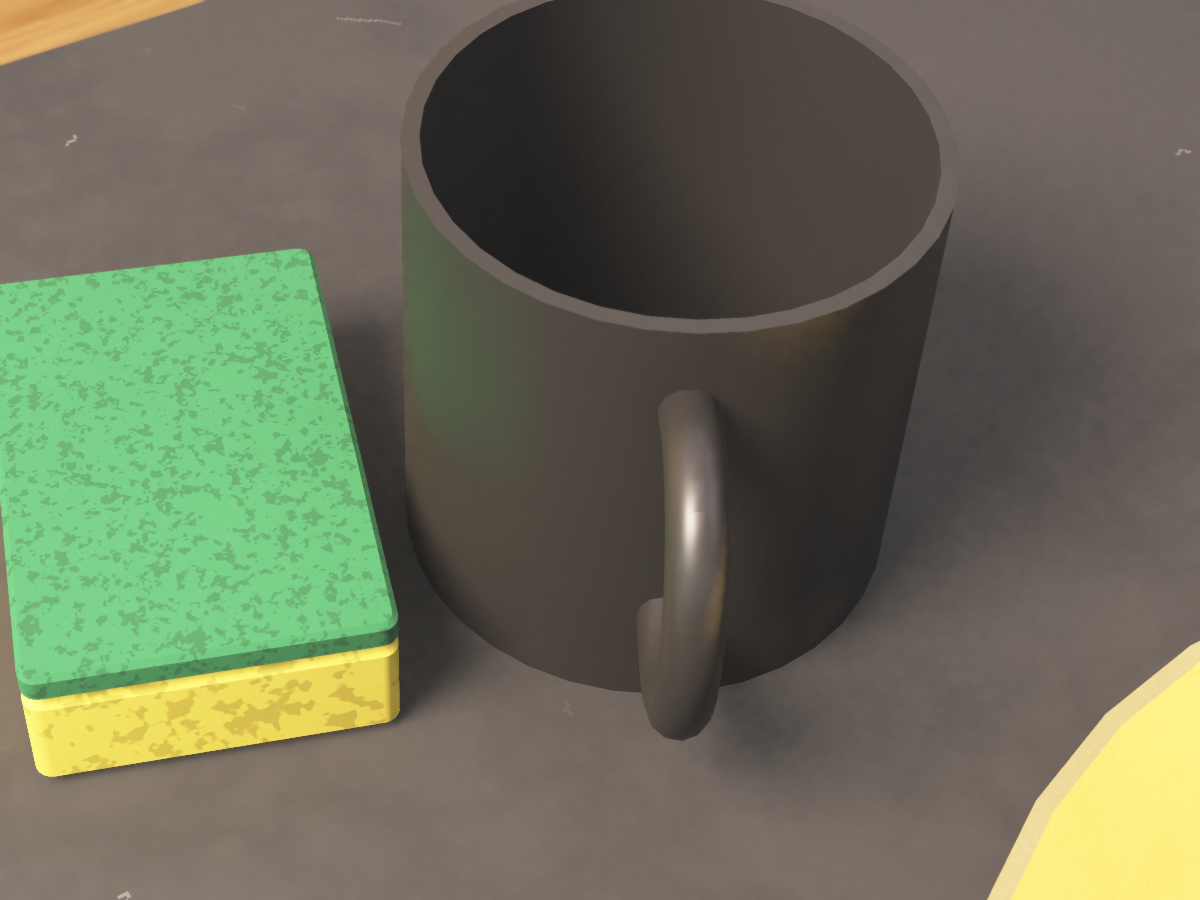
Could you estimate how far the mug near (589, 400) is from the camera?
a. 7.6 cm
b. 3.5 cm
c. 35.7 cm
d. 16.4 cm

c. 35.7 cm

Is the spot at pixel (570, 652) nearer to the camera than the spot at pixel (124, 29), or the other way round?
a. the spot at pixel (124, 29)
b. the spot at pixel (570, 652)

b. the spot at pixel (570, 652)

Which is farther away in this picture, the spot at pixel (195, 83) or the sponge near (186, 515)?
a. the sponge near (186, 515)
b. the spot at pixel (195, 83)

b. the spot at pixel (195, 83)

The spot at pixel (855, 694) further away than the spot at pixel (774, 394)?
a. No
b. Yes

b. Yes

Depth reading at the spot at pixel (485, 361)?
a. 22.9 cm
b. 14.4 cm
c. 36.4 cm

c. 36.4 cm

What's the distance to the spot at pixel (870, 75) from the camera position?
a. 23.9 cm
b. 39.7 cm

b. 39.7 cm

